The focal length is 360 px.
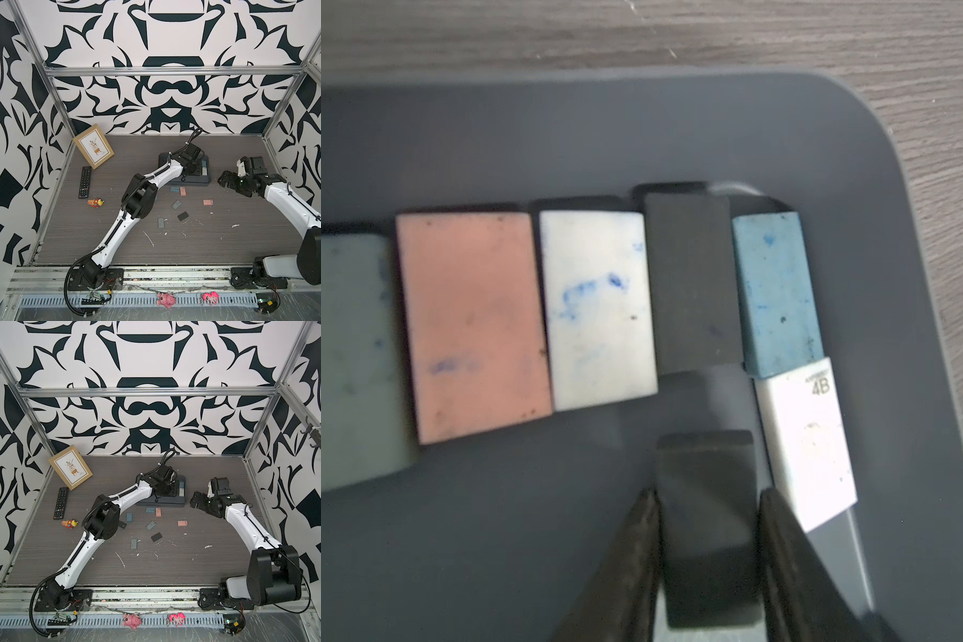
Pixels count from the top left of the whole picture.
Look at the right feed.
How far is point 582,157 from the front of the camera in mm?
86

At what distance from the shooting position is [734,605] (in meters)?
0.077

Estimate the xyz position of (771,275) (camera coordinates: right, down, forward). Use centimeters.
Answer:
(3.8, -1.3, 9.9)

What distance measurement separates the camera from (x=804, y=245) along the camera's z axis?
0.105 meters

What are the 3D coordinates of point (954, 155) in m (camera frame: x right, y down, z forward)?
(0.141, -0.070, 0.138)

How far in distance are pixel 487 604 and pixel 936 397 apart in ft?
0.383

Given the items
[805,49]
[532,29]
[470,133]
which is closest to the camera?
[470,133]

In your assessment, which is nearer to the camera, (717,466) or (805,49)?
(717,466)

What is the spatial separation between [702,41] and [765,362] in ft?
0.318

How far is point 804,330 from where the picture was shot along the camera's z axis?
10.0cm

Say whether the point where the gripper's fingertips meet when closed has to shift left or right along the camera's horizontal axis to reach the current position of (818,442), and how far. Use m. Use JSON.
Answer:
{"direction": "right", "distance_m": 0.036}

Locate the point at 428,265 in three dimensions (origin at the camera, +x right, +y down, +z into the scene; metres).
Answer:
(-0.042, -0.011, 0.081)

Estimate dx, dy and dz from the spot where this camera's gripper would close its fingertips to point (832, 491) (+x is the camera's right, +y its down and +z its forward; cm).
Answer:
(4.0, 0.0, 0.5)

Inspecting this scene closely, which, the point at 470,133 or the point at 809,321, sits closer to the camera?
the point at 470,133

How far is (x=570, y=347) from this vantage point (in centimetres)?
8.6

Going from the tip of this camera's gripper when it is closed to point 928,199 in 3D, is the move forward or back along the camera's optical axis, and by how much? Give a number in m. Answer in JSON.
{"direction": "forward", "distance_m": 0.037}

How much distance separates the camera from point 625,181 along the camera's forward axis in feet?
0.310

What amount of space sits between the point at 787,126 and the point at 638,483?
0.097 meters

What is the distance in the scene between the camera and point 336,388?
0.078m

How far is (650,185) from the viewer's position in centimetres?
9.8

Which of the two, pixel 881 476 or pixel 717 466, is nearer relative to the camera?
pixel 717 466

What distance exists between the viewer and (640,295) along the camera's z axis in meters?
0.090

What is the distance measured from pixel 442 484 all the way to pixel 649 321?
0.057 metres

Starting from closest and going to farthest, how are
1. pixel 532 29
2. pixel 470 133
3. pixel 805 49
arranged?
1. pixel 470 133
2. pixel 532 29
3. pixel 805 49

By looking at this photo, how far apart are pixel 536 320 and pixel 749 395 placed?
6.3 cm

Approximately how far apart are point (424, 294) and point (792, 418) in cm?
9.4

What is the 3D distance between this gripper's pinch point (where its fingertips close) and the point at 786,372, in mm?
42
